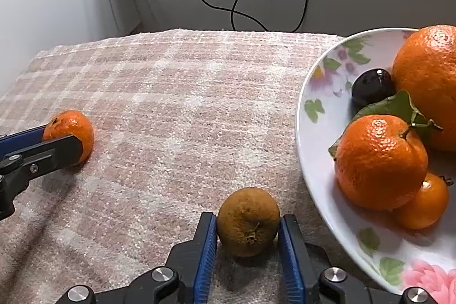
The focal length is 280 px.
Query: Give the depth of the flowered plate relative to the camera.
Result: The estimated depth of the flowered plate from the camera is 13.8 centimeters.
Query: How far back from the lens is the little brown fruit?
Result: Seen from the camera, the little brown fruit lies at a depth of 11.0 centimeters.
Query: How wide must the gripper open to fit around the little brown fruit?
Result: The little brown fruit is approximately 2.6 centimeters in width.
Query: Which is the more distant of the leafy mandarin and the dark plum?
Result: As for the leafy mandarin and the dark plum, the farther away is the dark plum.
